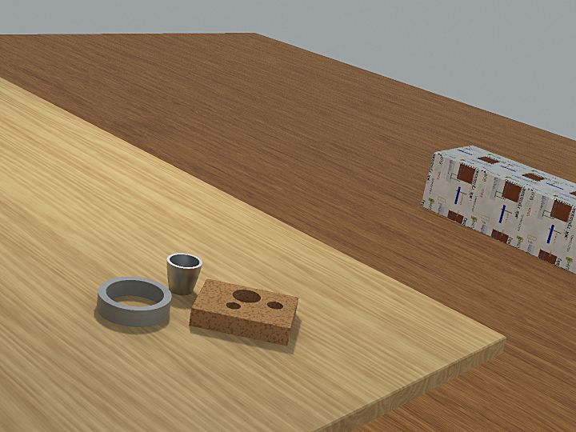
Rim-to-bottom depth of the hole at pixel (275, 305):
0.4 inches
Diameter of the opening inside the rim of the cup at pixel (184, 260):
1.7 inches
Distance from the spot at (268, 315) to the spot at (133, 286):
7.6 inches
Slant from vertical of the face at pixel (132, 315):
0 deg
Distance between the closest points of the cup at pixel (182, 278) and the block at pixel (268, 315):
0.5 inches
